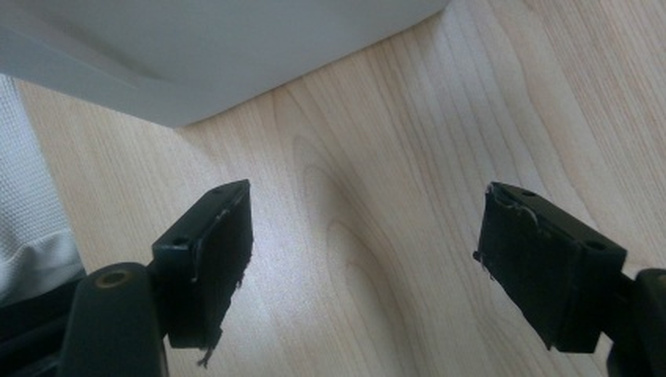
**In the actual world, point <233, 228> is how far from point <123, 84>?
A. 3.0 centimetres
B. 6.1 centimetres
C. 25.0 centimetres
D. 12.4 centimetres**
B.

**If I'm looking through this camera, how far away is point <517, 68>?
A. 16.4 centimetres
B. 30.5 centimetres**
A.

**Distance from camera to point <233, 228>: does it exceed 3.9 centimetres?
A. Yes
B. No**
A.

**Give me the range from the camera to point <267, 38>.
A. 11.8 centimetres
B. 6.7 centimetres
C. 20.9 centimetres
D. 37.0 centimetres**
A.

